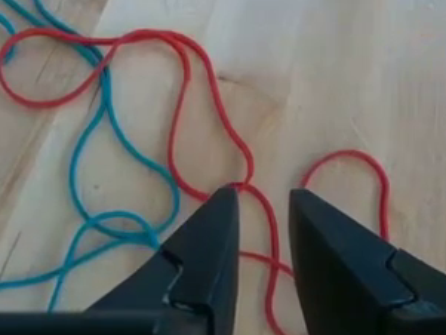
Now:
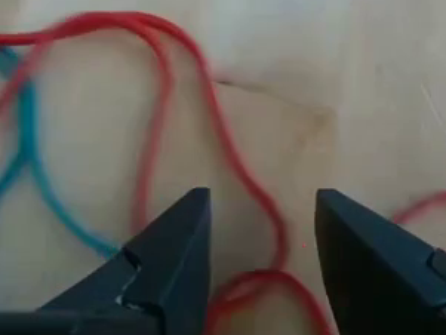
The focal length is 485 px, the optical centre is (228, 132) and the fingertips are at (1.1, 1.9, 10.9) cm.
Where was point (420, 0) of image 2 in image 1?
[342, 36]
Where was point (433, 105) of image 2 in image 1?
[343, 101]
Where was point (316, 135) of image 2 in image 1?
[273, 113]
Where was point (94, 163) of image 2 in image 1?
[145, 120]
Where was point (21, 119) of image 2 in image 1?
[102, 89]
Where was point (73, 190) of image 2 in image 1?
[133, 133]
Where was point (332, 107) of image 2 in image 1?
[284, 97]
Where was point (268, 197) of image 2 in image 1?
[244, 146]
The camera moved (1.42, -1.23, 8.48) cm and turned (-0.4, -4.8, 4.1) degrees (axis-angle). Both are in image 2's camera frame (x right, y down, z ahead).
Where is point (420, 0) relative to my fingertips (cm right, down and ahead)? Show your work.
In image 1: (342, 36)
Lens distortion: small
Corrected for the turn = (342, 36) rotated by (0.4, 4.8, -4.1) degrees = (378, 21)
Parallax in x = 378 - 420 = -42 px
Pixels from centre = 378 - 228 = 150 px
Depth = (focal length * move right - pixels from centre * move ahead) / parallax = (485 * 1.42 - 150 * 8.48) / (-42) = (688.7 - 1272) / (-42) = -583.3 / (-42) = 13.9 cm
Right of the camera = (x - centre x) * depth / focal length = (420 - 228) * 13.9 / 485 = 5.5 cm
Down from the camera = (y - centre y) * depth / focal length = (0 - 132) * 13.9 / 485 = -3.8 cm
From the fingertips = (right, down, depth) - fingertips = (5.5, -3.8, 13.9) - (1.1, 1.9, 10.9) = (4.4, -5.7, 3.0) cm
Between the fingers? no
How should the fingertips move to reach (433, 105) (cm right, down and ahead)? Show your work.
In image 1: (343, 101)
Lens distortion: small
Corrected for the turn = (343, 101) rotated by (0.4, 4.8, -4.1) degrees = (384, 87)
Parallax in x = 384 - 433 = -49 px
Pixels from centre = 384 - 228 = 156 px
Depth = (focal length * move right - pixels from centre * move ahead) / parallax = (485 * 1.42 - 156 * 8.48) / (-49) = (688.7 - 1322.88) / (-49) = -634.18 / (-49) = 12.9 cm
Right of the camera = (x - centre x) * depth / focal length = (433 - 228) * 12.9 / 485 = 5.5 cm
Down from the camera = (y - centre y) * depth / focal length = (105 - 132) * 12.9 / 485 = -0.7 cm
From the fingertips = (right, down, depth) - fingertips = (5.5, -0.7, 12.9) - (1.1, 1.9, 10.9) = (4.4, -2.6, 2.0) cm
Between the fingers? no
